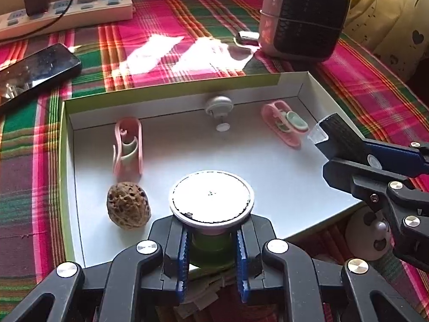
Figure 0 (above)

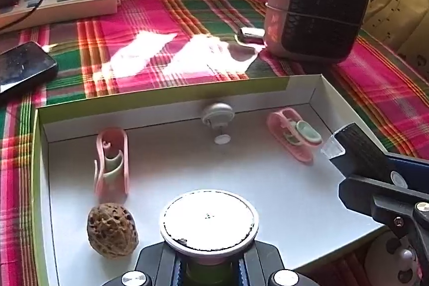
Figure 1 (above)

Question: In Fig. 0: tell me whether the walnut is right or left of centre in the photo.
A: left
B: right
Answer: A

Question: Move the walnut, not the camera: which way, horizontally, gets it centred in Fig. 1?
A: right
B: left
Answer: A

